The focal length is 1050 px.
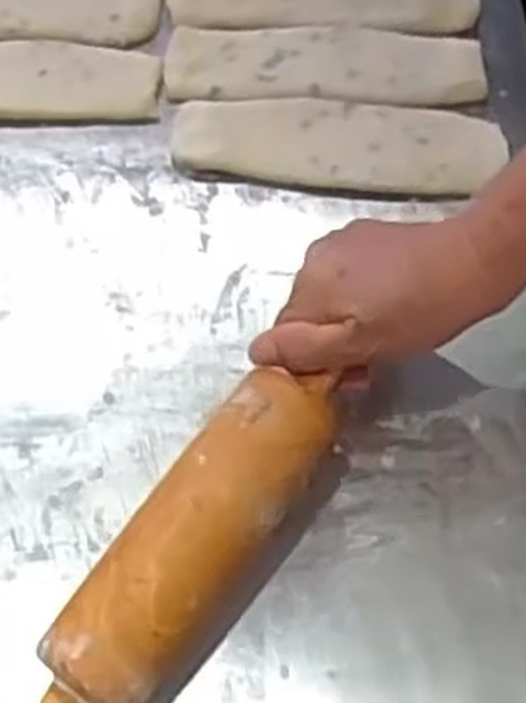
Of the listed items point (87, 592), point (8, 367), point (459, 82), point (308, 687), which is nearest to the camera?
point (87, 592)

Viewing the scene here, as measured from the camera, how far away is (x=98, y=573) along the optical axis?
47.3 cm

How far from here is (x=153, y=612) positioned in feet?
1.514

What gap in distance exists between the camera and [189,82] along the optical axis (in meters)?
0.664

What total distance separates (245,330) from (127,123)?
0.158 metres

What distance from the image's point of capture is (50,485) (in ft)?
1.808

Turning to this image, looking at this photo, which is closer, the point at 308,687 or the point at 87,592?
the point at 87,592

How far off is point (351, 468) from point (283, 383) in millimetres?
90

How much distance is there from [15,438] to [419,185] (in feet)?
0.928

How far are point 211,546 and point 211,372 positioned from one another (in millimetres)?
140

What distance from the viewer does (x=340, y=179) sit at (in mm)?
642

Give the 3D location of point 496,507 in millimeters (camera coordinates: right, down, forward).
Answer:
(120, 80, 570)

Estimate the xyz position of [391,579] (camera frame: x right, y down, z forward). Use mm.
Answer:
(63, 114, 549)

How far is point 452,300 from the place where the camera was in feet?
1.614

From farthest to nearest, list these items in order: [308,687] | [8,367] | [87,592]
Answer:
1. [8,367]
2. [308,687]
3. [87,592]

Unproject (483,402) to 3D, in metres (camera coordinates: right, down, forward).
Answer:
(0.119, 0.027, 0.594)

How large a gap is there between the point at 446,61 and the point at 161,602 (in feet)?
1.334

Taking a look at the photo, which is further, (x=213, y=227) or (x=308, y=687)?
(x=213, y=227)

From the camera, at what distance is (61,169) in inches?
24.90

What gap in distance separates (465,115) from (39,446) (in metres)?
0.338

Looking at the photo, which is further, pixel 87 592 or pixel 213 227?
pixel 213 227

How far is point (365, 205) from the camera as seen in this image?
2.099 ft

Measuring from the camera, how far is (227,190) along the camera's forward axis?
0.642 m
